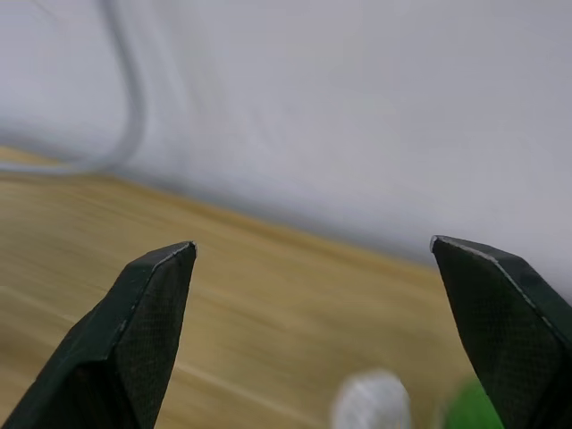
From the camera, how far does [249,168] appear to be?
0.251m

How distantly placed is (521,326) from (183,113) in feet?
0.731

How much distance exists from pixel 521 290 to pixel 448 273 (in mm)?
30

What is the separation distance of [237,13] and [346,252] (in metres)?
0.144

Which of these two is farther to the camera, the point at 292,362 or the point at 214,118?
the point at 214,118

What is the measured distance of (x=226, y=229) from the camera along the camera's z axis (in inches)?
8.33

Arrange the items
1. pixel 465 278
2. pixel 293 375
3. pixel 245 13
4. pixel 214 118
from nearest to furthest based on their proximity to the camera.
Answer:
pixel 465 278
pixel 293 375
pixel 245 13
pixel 214 118

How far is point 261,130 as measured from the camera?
229 millimetres

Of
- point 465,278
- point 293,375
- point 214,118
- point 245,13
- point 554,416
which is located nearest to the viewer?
point 554,416

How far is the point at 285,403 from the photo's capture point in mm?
139

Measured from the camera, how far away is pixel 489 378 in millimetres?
76

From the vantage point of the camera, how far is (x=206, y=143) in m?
0.247

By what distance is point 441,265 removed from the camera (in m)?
0.099

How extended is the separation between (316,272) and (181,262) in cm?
11.4

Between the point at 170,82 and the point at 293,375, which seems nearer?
the point at 293,375

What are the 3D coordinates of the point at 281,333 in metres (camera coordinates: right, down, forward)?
(-0.003, 0.056, 0.161)

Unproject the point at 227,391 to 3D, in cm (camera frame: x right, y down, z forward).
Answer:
(-2.4, 7.2, 14.0)

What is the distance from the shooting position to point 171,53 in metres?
0.208

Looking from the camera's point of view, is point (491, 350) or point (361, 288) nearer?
point (491, 350)

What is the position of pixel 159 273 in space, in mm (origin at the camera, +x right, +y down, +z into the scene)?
(-27, 13, 74)

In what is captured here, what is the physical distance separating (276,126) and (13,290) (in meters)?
0.166

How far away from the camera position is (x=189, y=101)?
227 millimetres
